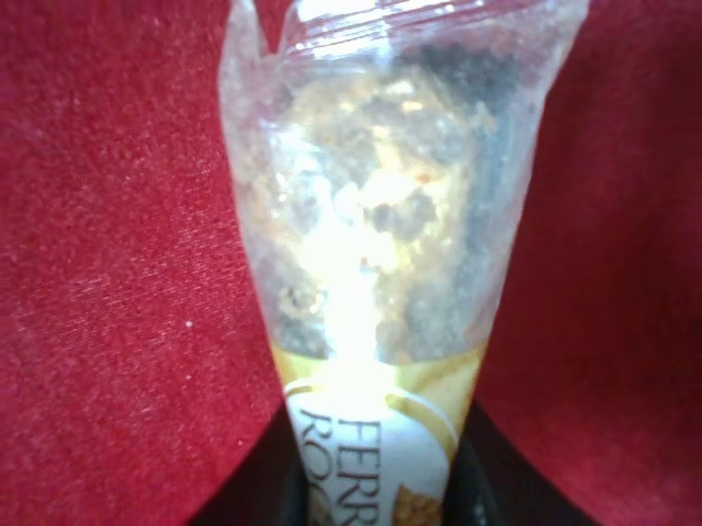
- depth at the spot at (242, 18) (millimetres): 168
- camera-to-spot at (600, 33) distance (millimetres): 176
- lens-to-spot at (127, 498) distance (millimetres): 205
- direct distance the spot at (199, 223)–the spot at (127, 498) (millimetres): 90
- the spot at (112, 110) z-depth (millimetres): 173
- the spot at (262, 359) depth (millimetres): 195
- the spot at (205, 140) distance from lens (millimetres): 177
